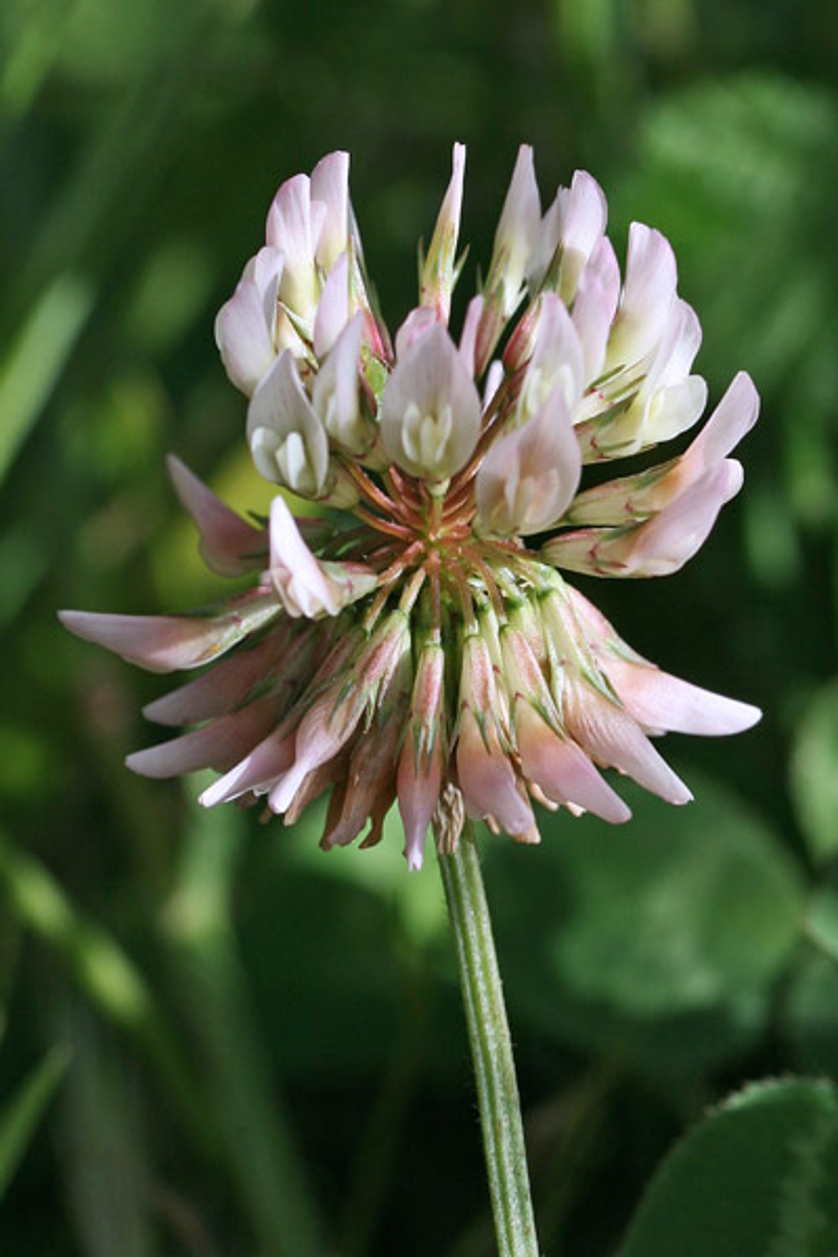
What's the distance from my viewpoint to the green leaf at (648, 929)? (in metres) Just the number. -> 0.102
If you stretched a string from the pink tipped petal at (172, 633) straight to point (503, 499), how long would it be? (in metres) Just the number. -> 0.011
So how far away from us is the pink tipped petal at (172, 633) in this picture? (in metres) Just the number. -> 0.074
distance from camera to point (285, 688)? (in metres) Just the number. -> 0.075
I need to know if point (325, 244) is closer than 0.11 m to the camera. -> Yes
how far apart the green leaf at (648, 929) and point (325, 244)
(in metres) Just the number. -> 0.037
